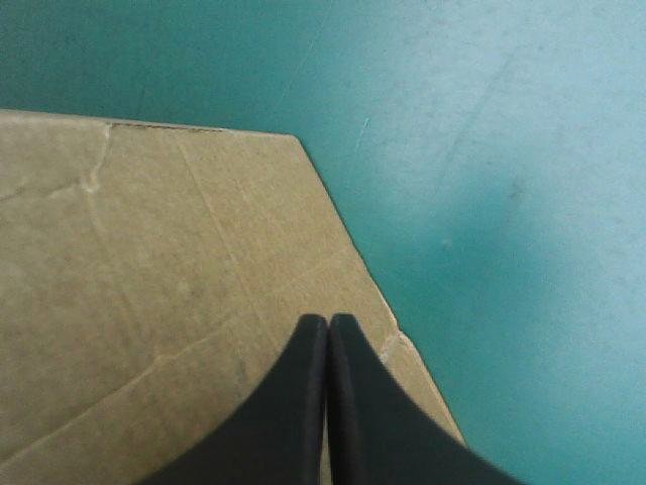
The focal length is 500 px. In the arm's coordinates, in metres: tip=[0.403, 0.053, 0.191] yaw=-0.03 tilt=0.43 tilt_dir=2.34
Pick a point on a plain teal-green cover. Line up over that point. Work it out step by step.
Plain teal-green cover: at (471, 131)
Spot straight below the gripper: (401, 274)
Error right in the picture ~ 0.029 m
Error up in the picture ~ 0.065 m
Picture right, in the arm's axes = (cos(yaw), sin(yaw)) = (cos(-0.03), sin(-0.03)) = (1.000, -0.030)
Picture up, in the arm's axes = (-sin(yaw), cos(yaw)) = (0.030, 1.000)
Move = error right * picture right + error up * picture up = 0.029 * (1.000, -0.030) + 0.065 * (0.030, 1.000) = (0.031, 0.064) m
Target = tip + move = (0.403, 0.053) + (0.031, 0.064) = (0.434, 0.117) m
Length of the move = sqrt(0.031**2 + 0.064**2) = 0.071 m
Lined up already (within 0.02 m)? 0.071 >= 0.02, so no
